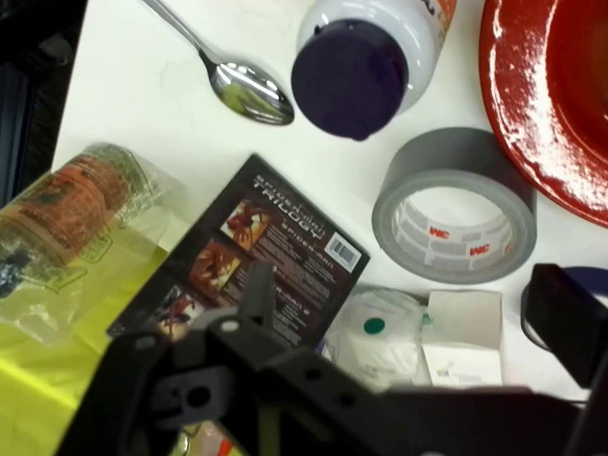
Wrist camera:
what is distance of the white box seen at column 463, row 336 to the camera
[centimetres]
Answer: 36.4 centimetres.
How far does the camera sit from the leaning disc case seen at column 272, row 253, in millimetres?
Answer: 371 millimetres.
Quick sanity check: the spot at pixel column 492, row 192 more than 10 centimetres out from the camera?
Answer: Yes.
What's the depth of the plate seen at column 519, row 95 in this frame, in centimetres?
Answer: 24.9 centimetres.
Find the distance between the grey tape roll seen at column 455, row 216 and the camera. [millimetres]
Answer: 346 millimetres.
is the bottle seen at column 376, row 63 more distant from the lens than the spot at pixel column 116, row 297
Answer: No.
